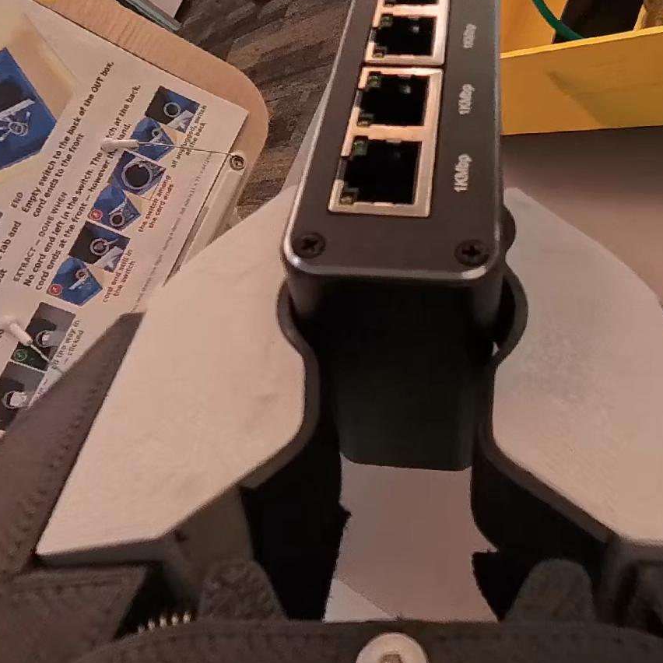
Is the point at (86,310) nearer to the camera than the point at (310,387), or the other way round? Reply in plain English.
The point at (310,387), I think.
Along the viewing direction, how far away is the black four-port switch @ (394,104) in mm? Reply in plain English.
Approximately 96 mm.
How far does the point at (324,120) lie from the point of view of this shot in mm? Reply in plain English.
92 mm.
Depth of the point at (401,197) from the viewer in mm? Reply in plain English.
It's roughly 89 mm from the lens.
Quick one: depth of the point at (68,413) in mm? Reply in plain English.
Roughly 84 mm from the viewpoint.
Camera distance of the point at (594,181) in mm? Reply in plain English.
That's 390 mm.
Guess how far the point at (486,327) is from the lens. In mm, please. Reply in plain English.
Depth: 86 mm.
